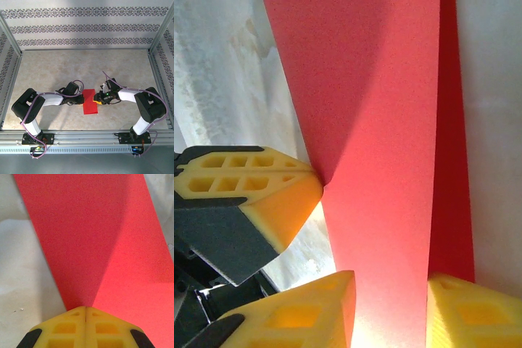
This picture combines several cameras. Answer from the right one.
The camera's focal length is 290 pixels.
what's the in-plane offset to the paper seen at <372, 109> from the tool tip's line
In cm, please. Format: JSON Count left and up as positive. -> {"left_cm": 0.6, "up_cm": 5.0}
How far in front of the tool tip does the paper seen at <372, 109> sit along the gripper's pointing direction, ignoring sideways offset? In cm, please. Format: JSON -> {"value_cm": 3.2}
